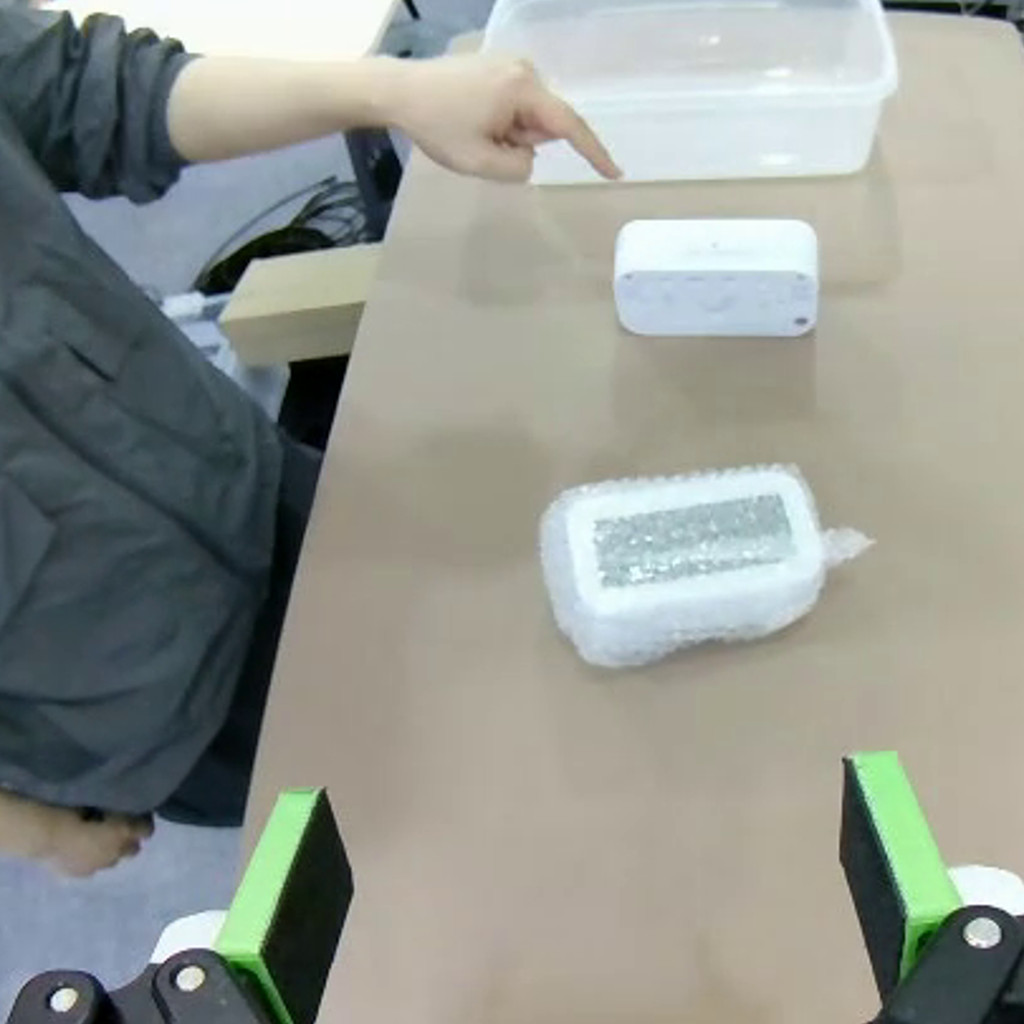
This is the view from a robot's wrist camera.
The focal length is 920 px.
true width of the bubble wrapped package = 9.2cm
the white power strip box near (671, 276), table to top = 7.3cm
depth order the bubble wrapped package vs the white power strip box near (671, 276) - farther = The white power strip box
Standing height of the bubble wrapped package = 7.2cm
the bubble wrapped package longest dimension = 17.2cm
